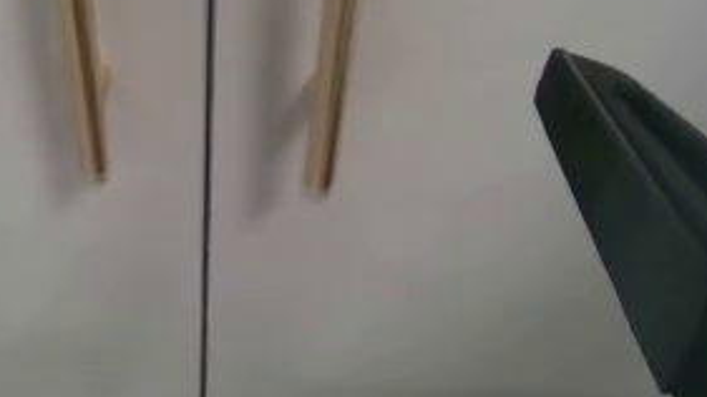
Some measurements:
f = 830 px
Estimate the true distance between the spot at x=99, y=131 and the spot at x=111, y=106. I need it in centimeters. 1.6 cm
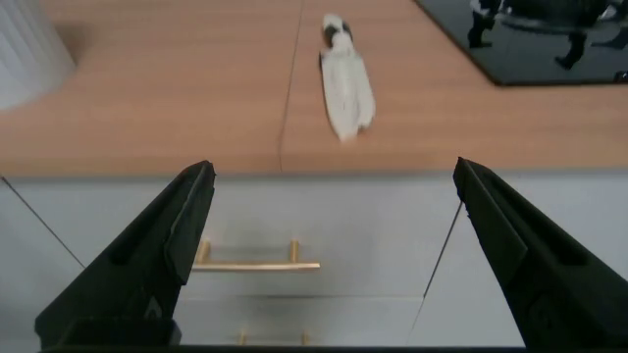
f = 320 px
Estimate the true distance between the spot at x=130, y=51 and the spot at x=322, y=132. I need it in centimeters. 30.5 cm
